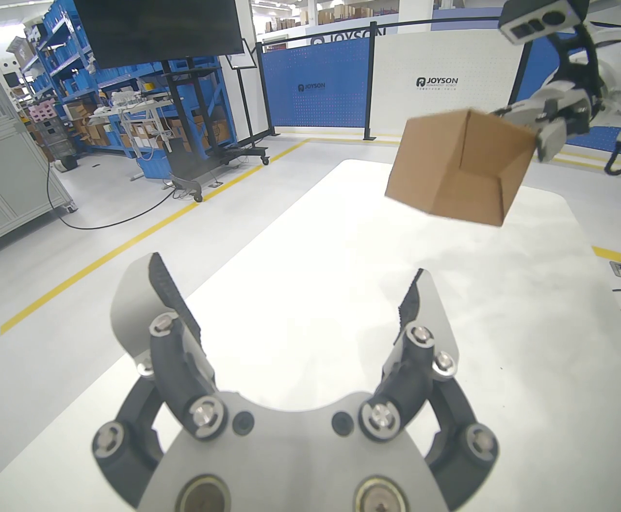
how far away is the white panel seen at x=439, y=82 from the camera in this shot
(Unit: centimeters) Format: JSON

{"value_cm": 230.0}

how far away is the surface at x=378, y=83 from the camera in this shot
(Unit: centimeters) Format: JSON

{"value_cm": 258.6}

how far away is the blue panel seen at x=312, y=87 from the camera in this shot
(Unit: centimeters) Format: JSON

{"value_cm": 296.5}

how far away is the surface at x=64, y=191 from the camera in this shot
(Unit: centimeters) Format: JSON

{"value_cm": 214.6}

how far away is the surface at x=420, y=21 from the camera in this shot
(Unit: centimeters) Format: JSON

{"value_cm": 214.6}

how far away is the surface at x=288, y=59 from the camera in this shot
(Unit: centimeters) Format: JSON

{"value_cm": 288.6}

